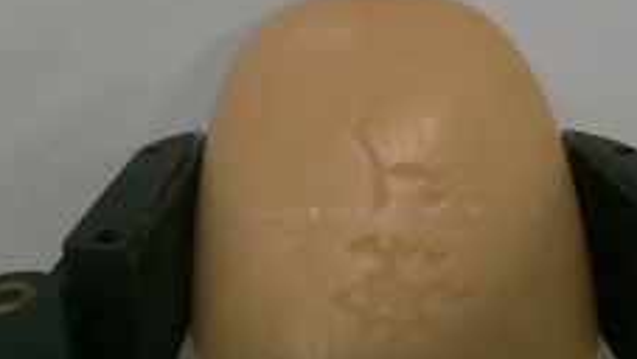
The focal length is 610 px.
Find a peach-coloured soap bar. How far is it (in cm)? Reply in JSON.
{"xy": [397, 329], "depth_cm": 6.6}
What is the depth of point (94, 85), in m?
0.119
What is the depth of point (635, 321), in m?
0.075
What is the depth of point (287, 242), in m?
0.071
